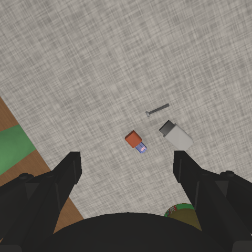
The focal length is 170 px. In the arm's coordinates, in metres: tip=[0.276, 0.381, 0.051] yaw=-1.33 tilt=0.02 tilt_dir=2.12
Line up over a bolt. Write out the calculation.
Bolt: pixel (157, 109)
Going straight down, the gripper lands at: (128, 126)
Offset right in the picture ≈ 0.040 m
Offset up in the picture ≈ 0.025 m
Picture right, in the arm's axes = (cos(yaw), sin(yaw)) = (cos(-1.33), sin(-1.33)) = (0.238, -0.971)
Picture up, in the arm's axes = (-sin(yaw), cos(yaw)) = (0.971, 0.238)
Move = offset right × picture right + offset up × picture up = 0.040 × (0.238, -0.971) + 0.025 × (0.971, 0.238) = (0.034, -0.033) m
New position = tip + move = (0.276, 0.381) + (0.034, -0.033) = (0.310, 0.348) m
Length of the move = √(0.034² + (-0.033)²) = 0.047 m
Lined up before the move (within 0.02 m)? 0.047 ≥ 0.02, so no
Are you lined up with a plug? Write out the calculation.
Plug: pixel (135, 142)
Going straight down, the gripper lands at: (128, 126)
Offset right in the picture ≈ 0.010 m
Offset up in the picture ≈ -0.020 m
Picture right, in the arm's axes = (cos(yaw), sin(yaw)) = (cos(-1.33), sin(-1.33)) = (0.238, -0.971)
Picture up, in the arm's axes = (-sin(yaw), cos(yaw)) = (0.971, 0.238)
Move = offset right × picture right + offset up × picture up = 0.010 × (0.238, -0.971) + (-0.020) × (0.971, 0.238) = (-0.017, -0.014) m
New position = tip + move = (0.276, 0.381) + (-0.017, -0.014) = (0.259, 0.367) m
Length of the move = √((-0.017)² + (-0.014)²) = 0.022 m
Lined up (within 0.02 m)? 0.022 ≥ 0.02, so no
